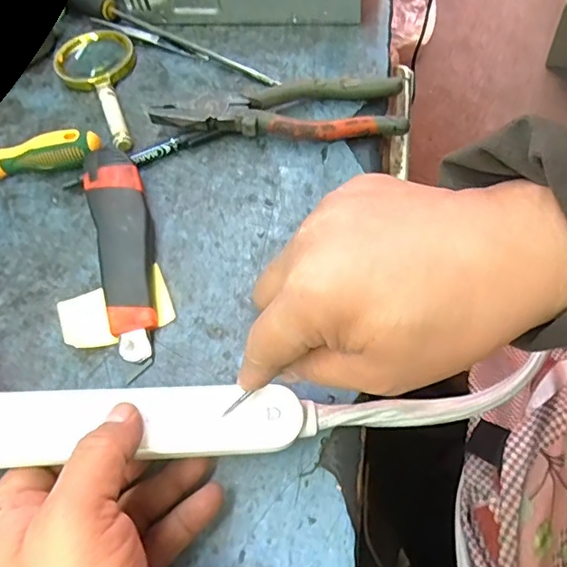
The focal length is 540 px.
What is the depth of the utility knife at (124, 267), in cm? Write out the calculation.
Edges: (106, 146), (147, 362)
Actual size across the view: about 14.7 cm
Apparent size = sqrt((147 - 106)^2 + (362 - 146)^2) = 220 px
Depth = focal length * actual size / apparent size = 540 * 14.7 / 220 = 36.1 cm
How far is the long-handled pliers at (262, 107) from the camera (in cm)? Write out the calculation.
Edges: (149, 110), (410, 92)
Actual size across the view: about 20.4 cm
Apparent size = sqrt((410 - 149)^2 + (110 - 92)^2) = 262 px
Depth = focal length * actual size / apparent size = 540 * 20.4 / 262 = 42.0 cm
